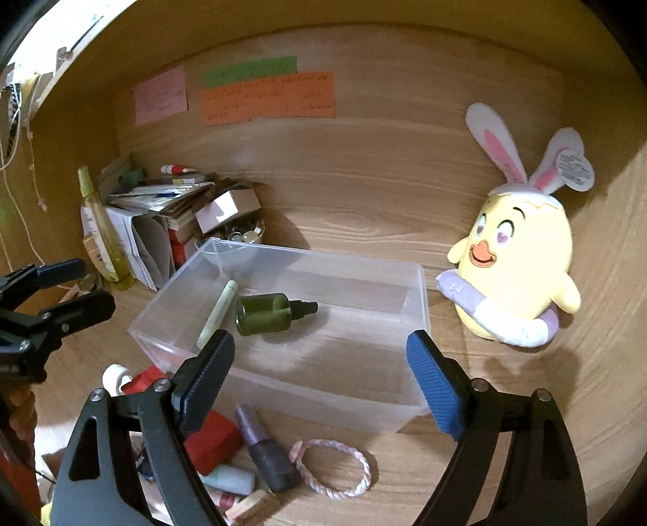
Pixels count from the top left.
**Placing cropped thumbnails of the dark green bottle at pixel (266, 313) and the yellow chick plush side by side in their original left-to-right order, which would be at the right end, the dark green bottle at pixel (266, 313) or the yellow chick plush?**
the yellow chick plush

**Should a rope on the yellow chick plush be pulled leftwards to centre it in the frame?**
yes

